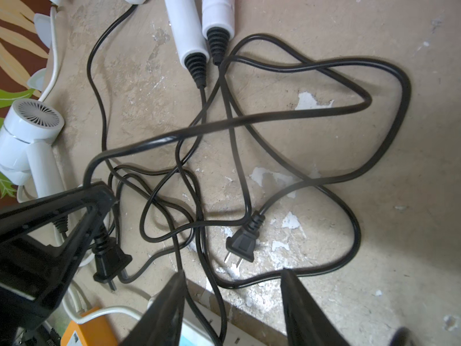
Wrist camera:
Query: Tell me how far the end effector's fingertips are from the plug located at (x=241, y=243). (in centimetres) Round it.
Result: around 8 centimetres
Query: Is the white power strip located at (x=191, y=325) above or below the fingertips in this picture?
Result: below
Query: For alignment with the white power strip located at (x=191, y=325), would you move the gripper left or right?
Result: left
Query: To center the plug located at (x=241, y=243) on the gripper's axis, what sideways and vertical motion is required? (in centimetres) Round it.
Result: right: 1 centimetre, down: 5 centimetres
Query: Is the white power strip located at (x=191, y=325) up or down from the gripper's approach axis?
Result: down
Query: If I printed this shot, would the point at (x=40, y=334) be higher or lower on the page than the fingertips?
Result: lower
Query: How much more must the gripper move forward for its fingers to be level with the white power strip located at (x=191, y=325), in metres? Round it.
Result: around 0.04 metres
